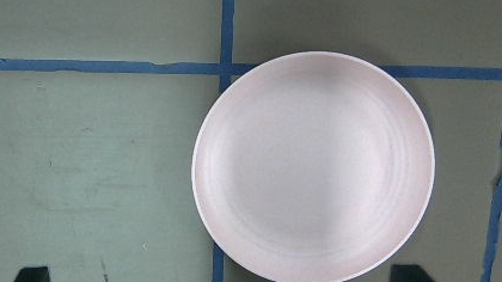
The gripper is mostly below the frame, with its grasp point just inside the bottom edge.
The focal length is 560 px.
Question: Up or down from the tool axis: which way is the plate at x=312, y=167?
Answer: Down

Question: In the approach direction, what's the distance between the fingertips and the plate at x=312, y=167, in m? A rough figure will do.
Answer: 0.32 m

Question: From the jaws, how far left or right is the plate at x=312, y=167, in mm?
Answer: Right 97 mm

